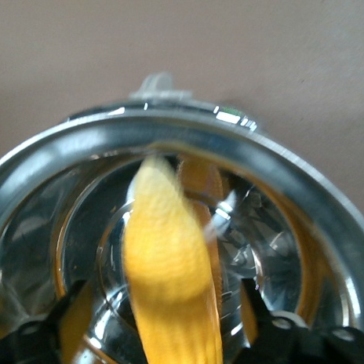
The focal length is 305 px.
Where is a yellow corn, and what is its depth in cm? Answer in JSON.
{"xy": [169, 262], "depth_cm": 16.9}
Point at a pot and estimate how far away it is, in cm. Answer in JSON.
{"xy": [35, 156], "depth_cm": 14.6}
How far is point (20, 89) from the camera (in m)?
0.286
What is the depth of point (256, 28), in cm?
23.9
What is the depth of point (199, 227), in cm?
17.8
